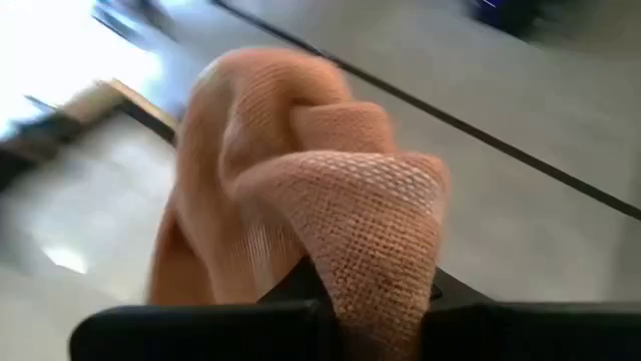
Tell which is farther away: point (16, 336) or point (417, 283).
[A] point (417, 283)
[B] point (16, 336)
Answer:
[B]
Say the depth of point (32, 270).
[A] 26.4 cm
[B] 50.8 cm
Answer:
[B]
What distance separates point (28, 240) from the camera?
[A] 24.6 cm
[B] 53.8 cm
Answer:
[B]
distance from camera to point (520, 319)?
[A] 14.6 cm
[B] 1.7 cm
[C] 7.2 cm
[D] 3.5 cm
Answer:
[D]
